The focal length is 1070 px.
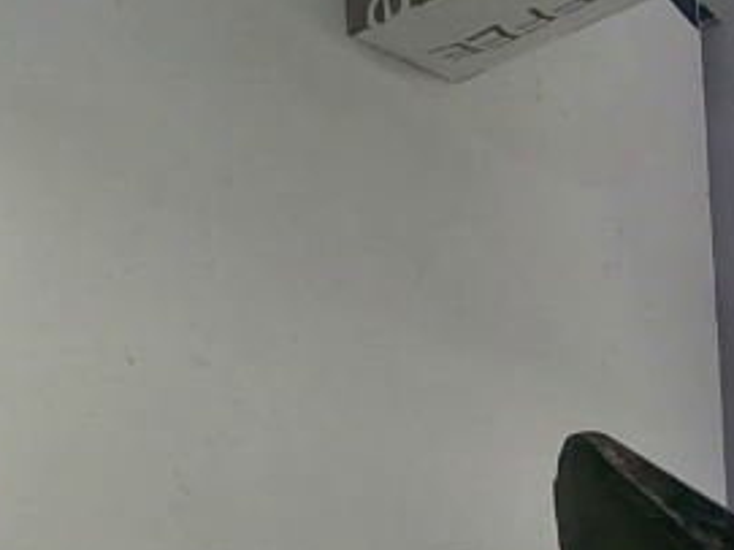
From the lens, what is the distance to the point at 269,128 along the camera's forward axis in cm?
49.8

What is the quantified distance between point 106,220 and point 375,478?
7.29 inches

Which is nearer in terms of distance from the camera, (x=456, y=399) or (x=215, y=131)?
(x=215, y=131)

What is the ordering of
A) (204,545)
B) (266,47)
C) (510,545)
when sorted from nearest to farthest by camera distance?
(204,545) < (266,47) < (510,545)

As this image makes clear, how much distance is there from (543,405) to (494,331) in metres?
0.063

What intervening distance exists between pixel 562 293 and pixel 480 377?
0.387ft

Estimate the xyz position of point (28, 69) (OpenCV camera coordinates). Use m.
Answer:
(-0.128, -0.078, 0.399)

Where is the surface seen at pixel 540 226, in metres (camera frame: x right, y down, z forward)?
(0.108, -0.030, 0.679)

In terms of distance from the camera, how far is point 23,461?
363 mm

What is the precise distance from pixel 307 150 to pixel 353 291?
7.2 cm

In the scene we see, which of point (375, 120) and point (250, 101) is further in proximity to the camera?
point (375, 120)

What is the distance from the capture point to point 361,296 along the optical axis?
20.76 inches

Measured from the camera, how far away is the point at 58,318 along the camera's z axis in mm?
387

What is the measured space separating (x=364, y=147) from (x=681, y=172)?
0.405 meters

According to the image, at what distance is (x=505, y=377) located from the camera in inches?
24.20

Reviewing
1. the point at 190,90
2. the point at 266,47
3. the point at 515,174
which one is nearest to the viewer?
the point at 190,90

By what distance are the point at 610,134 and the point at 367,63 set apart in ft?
0.910

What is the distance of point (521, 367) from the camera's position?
0.631m

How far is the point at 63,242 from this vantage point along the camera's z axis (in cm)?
39.5

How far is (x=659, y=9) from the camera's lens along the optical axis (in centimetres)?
90.2

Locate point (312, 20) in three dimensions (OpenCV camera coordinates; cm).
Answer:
(-2.8, -12.7, 53.9)

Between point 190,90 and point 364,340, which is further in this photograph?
point 364,340

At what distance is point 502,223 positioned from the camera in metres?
0.644
